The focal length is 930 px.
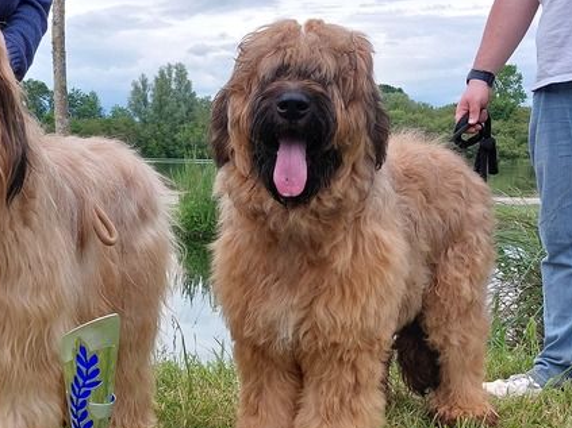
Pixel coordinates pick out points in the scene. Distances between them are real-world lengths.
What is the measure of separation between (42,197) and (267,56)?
1012 millimetres

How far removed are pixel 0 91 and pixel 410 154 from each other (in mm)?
2317

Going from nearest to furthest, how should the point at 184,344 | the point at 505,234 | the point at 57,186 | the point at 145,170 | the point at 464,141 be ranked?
the point at 57,186, the point at 145,170, the point at 464,141, the point at 184,344, the point at 505,234

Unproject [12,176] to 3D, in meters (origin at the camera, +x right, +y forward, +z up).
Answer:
(-0.93, 3.12, 0.13)

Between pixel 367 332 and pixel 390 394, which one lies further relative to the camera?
pixel 390 394

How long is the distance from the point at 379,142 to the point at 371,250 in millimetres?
423

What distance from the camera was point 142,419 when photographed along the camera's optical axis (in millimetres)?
4426

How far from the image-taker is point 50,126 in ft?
49.2

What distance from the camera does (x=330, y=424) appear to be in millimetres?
3844

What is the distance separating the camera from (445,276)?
470cm

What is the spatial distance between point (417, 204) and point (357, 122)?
91 centimetres

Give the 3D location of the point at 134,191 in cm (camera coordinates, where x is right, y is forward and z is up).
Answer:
(-71, 434, 11)

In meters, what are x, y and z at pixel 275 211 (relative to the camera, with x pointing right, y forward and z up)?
(-0.05, 3.69, 0.01)

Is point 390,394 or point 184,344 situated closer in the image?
point 390,394

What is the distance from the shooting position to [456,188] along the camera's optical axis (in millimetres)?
4769

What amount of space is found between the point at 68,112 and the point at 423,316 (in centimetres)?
1061

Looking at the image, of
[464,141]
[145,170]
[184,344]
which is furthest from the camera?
[184,344]

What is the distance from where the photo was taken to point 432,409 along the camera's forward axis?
485 centimetres

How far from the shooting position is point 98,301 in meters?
3.92

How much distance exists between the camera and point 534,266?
8562 mm

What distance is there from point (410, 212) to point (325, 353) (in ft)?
2.75

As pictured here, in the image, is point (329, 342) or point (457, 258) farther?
point (457, 258)

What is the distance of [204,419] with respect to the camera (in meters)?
4.68
